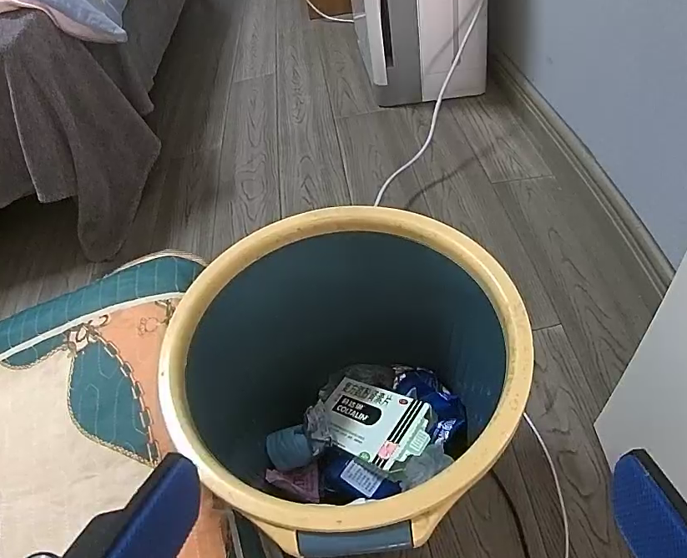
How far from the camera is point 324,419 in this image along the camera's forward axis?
480 mm

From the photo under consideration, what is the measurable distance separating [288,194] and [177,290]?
1.550ft

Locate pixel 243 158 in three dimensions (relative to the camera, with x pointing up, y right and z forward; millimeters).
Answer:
(238, -200, 984)

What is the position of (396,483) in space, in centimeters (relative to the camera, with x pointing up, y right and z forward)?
(-18.6, 4.6, 44.2)

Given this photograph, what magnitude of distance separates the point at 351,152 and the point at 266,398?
57.4 centimetres

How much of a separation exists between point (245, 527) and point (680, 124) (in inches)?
23.78

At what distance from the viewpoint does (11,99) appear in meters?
0.651

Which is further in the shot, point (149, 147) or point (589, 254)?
point (149, 147)

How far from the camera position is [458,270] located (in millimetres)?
388

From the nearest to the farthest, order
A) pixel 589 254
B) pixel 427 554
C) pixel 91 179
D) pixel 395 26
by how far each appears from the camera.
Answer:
pixel 427 554 < pixel 589 254 < pixel 91 179 < pixel 395 26

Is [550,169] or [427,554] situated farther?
[550,169]

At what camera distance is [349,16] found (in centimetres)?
145.1

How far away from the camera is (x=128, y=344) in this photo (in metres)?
0.406

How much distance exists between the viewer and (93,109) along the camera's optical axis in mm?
781

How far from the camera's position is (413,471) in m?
0.406

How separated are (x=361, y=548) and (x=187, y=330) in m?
0.200

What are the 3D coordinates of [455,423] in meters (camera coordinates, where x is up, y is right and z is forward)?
(-0.140, 0.108, 0.477)

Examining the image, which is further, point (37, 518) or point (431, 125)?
point (431, 125)

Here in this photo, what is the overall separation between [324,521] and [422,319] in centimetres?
23.9

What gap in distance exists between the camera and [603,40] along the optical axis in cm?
60.6

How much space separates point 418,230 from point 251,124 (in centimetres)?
78.2

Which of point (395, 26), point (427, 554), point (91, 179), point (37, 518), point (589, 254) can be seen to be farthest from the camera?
point (395, 26)

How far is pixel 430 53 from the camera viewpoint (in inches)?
37.36
